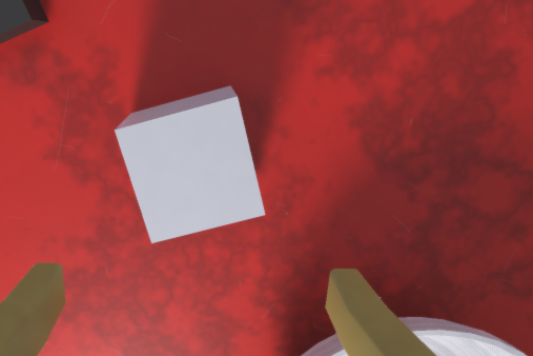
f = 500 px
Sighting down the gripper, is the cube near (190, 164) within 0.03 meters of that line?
Yes
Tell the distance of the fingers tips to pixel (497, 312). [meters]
0.253 meters
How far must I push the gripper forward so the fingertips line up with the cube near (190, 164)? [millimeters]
86 millimeters
